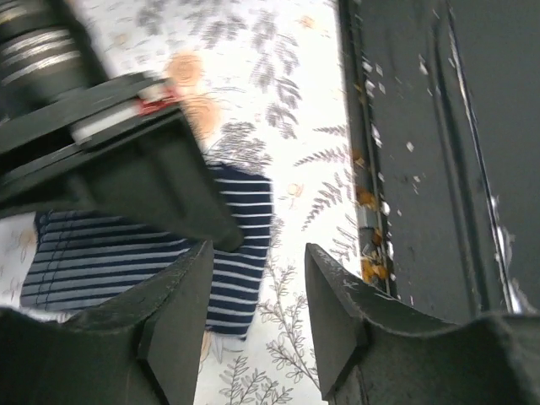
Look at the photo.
Quick one: the spot at pixel (430,323) or the spot at pixel (143,79), which is farther out from the camera? Tell me briefly.
=> The more distant is the spot at pixel (143,79).
The spot at pixel (445,273) is how far from the camera? Round it. Tell me briefly.
=> About 21 centimetres.
How far away does the spot at pixel (239,345) sit from the point where this was shot? Round it. Tell me briefly.
=> Estimated at 22 centimetres.
Quick check: how far is the spot at pixel (271,267) from the spot at pixel (179,250)? Round it. Tell me briefly.
=> ~6 centimetres
Tell me the distance from the camera to the spot at pixel (415,250). Round it. Tell me briefly.
=> I'd say 22 centimetres.
How far away does the spot at pixel (271,267) sit from the point where this was shot? Round it. Tell me briefly.
=> Roughly 22 centimetres.
How much distance lies between the spot at pixel (415,250) and the spot at pixel (430,323), point to point? Round it. Tell me briefly.
=> Around 16 centimetres.
